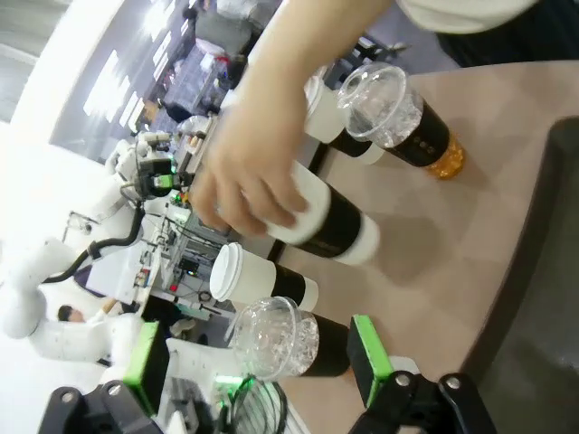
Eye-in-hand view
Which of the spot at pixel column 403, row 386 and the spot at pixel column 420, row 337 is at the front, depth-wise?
The spot at pixel column 403, row 386

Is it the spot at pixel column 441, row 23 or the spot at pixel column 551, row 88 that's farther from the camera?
The spot at pixel column 441, row 23

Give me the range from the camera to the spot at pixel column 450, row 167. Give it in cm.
36.9 cm

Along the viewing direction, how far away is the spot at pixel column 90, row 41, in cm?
340.5 cm

